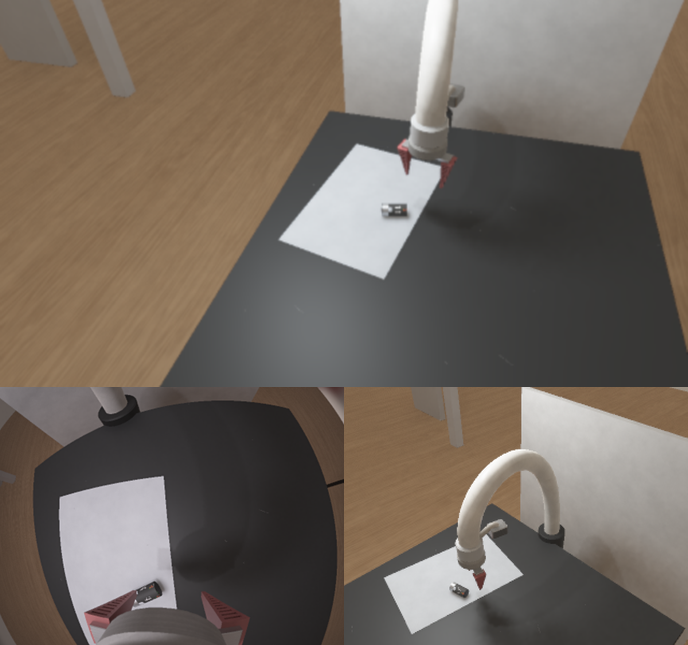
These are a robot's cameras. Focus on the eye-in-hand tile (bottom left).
In the left-right direction, the battery at (147, 593) is displaced from the claw by 0.03 m left.
Going by the hand-eye camera, the hand must shift toward the battery at (147, 593) down.
Looking through the camera, the battery at (147, 593) is about 0.19 m away.
